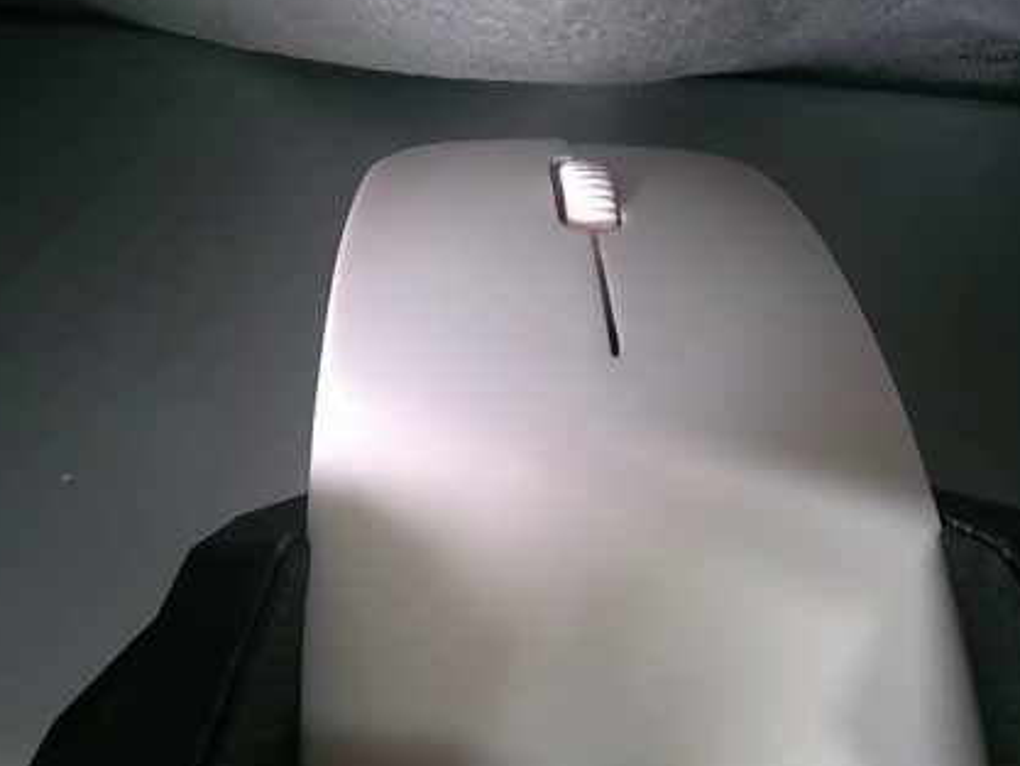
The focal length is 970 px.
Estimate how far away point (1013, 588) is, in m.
0.074
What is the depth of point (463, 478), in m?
0.080
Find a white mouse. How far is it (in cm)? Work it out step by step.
Pixel: (607, 480)
Opposite edges: (309, 578), (945, 578)
Span in the image = 945 - 309 = 636 px
Real span ≈ 5.2 cm
Distance from the camera = focal length × real span / span in the image = 970 × 5.2 / 636 = 7.9 cm
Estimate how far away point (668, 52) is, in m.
0.145
